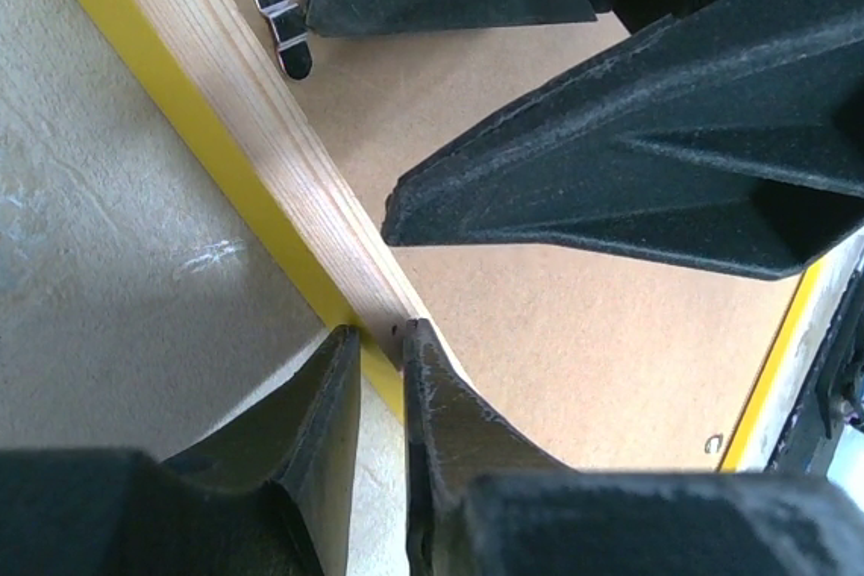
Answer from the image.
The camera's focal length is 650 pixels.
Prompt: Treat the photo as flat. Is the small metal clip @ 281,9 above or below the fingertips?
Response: above

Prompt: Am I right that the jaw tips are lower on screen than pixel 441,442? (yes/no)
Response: no

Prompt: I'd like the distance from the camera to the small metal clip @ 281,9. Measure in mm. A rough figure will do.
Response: 126 mm

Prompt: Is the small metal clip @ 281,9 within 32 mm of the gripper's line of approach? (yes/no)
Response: no

